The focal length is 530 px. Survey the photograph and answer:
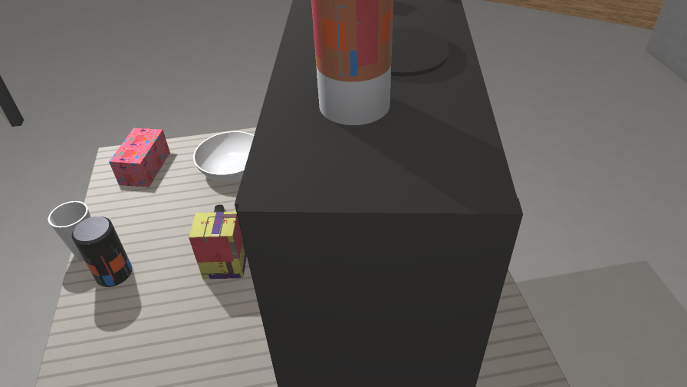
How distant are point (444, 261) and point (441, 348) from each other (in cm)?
11.7

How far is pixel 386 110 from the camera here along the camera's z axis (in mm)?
438

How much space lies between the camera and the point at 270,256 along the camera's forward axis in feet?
1.278

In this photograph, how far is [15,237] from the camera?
2.177m

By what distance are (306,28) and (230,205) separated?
61.5 centimetres

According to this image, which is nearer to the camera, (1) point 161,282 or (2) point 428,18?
(2) point 428,18

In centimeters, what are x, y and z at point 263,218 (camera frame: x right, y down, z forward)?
(-5.5, 1.7, 36.3)

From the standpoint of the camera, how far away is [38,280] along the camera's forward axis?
6.584ft

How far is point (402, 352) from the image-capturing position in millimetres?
470

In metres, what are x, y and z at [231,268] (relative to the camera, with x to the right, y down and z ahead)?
(-0.201, 0.133, 0.948)

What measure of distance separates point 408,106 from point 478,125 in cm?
6.1

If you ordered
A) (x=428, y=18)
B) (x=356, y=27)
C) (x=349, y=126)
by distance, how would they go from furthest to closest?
(x=428, y=18) > (x=349, y=126) > (x=356, y=27)

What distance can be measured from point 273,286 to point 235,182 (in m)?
0.778

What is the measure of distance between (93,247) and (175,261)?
157 millimetres

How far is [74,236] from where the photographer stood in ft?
2.915

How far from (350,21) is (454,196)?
14.1 cm

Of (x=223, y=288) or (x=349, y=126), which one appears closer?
(x=349, y=126)

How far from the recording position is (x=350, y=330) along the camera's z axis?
17.73 inches

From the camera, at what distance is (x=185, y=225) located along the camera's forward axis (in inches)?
42.20

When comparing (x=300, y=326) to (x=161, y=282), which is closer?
(x=300, y=326)

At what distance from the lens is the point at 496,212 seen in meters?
0.351

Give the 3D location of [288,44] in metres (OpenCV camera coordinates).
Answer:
(-0.056, -0.151, 0.537)

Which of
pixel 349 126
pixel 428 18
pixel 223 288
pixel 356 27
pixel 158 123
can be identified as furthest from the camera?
pixel 158 123
